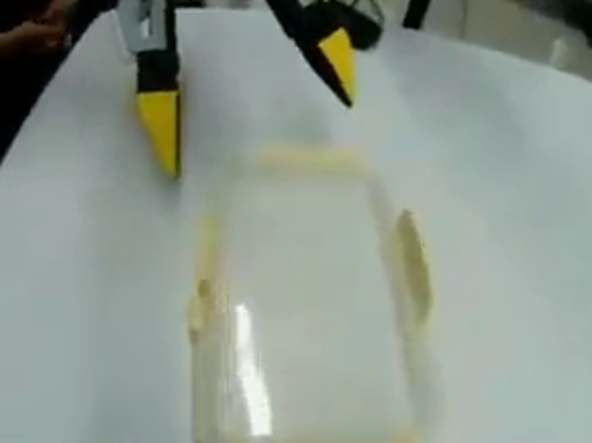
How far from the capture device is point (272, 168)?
272mm

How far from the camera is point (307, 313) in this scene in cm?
20.6

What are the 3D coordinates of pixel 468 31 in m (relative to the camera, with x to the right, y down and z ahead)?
(1.161, -1.348, 2.631)

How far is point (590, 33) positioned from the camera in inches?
139.70

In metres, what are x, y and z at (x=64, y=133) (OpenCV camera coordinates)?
(-0.166, -0.065, 0.274)

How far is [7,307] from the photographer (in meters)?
0.183

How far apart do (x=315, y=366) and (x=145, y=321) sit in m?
0.082

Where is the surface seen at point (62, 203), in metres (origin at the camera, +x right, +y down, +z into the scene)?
(-0.140, -0.013, 0.233)

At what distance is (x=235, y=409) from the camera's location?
17.0 cm

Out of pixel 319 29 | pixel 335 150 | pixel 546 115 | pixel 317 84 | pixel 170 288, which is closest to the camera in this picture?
pixel 170 288

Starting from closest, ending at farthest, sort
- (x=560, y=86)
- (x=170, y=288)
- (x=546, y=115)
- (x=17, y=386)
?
(x=17, y=386) → (x=170, y=288) → (x=546, y=115) → (x=560, y=86)

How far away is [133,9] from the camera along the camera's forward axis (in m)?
0.198

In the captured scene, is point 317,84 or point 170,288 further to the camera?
point 317,84

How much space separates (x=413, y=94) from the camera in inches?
14.50

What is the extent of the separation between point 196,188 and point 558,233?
0.253 meters

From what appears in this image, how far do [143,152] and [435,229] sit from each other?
19.3 cm

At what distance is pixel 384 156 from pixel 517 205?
0.105m

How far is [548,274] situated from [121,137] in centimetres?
30.0

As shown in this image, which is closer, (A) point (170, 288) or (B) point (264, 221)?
(A) point (170, 288)

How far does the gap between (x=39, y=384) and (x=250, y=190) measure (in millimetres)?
159

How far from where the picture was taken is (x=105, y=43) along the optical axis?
367mm

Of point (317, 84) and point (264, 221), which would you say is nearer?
point (264, 221)

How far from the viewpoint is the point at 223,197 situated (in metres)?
0.251
